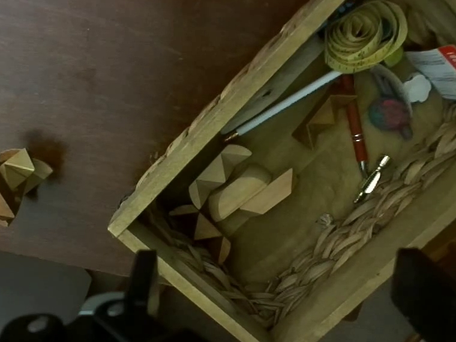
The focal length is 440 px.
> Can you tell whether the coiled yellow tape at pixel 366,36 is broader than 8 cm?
No
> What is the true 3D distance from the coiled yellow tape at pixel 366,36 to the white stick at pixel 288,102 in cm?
8.2 cm
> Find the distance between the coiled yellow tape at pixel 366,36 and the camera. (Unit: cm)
36.5 cm
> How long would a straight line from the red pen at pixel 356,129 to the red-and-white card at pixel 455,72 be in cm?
9.4 cm
